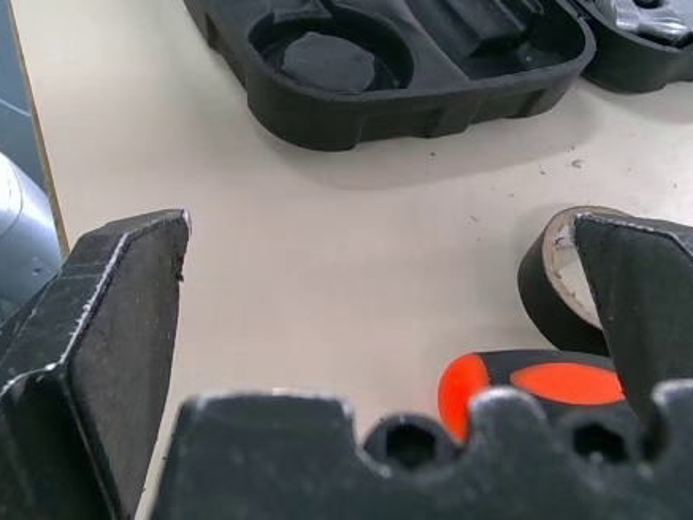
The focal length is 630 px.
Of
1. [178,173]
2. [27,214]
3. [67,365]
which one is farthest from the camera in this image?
[27,214]

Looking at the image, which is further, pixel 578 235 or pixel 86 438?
pixel 578 235

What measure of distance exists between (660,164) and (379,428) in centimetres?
23.1

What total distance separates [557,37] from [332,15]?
9.2 cm

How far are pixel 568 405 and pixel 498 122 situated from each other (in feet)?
0.445

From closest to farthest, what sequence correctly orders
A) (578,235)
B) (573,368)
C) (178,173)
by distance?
(578,235) → (573,368) → (178,173)

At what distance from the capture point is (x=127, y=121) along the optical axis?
20.5cm

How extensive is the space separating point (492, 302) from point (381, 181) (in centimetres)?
5.4

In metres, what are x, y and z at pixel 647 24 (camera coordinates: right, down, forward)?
(0.129, -0.101, 0.260)

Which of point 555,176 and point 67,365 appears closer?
point 67,365

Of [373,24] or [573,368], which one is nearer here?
[573,368]

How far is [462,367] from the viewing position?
15.1 cm

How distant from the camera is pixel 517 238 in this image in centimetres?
20.7

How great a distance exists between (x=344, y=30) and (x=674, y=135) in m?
0.143

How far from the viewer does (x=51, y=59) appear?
0.216 metres

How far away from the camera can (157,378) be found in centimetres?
8.5

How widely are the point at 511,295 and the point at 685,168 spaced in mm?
108

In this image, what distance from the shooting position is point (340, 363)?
16.9 cm

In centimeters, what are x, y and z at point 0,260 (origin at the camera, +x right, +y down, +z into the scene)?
(-24.2, 0.0, 43.7)

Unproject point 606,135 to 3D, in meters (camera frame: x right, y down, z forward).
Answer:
(0.104, -0.050, 0.247)

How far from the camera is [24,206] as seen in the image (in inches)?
17.31

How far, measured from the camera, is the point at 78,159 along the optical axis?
0.192 m

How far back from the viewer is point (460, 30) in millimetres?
252
